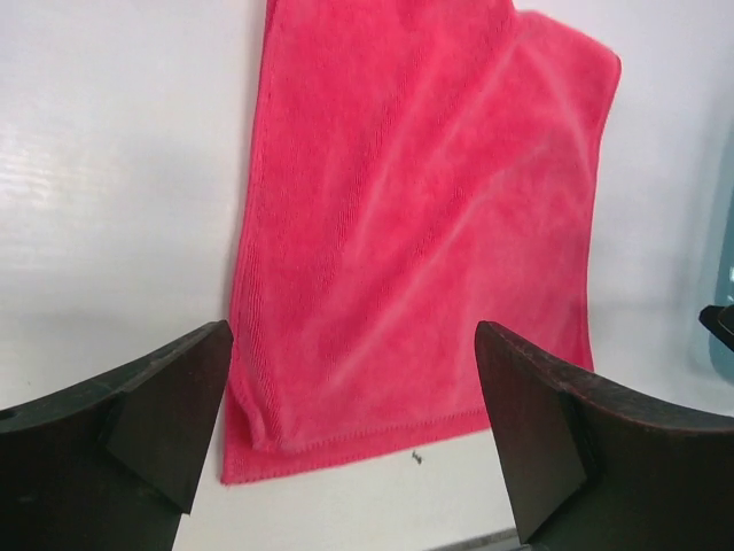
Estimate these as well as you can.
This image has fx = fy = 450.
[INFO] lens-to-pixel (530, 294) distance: 34.0 cm
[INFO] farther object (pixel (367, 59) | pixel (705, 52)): pixel (705, 52)
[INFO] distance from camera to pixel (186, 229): 21.8 cm
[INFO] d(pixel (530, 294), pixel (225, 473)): 24.2 cm
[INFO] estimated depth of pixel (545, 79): 32.2 cm
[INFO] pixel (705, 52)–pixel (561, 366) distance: 50.9 cm
